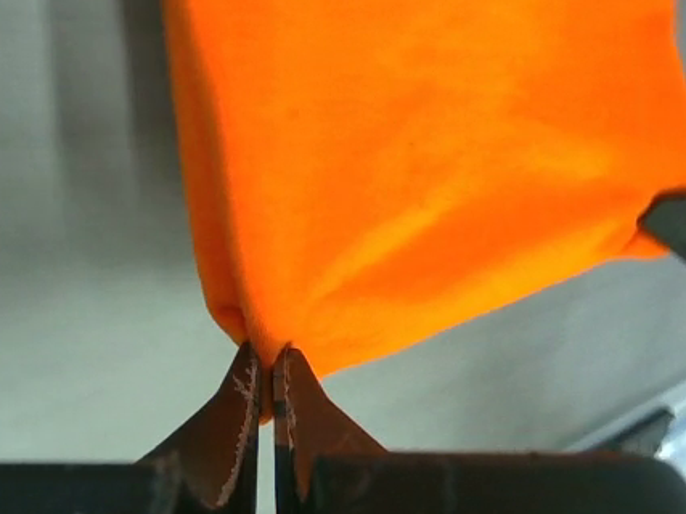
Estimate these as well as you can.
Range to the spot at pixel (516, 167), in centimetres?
Its depth is about 20.0 cm.
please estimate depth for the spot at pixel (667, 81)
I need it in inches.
9.0 in, roughly.
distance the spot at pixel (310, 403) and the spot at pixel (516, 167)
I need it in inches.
Close to 4.8 in.
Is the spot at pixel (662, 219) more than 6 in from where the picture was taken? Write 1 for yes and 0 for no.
1
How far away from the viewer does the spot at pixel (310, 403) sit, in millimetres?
Looks like 106 mm.
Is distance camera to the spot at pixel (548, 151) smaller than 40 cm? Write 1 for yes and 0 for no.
1
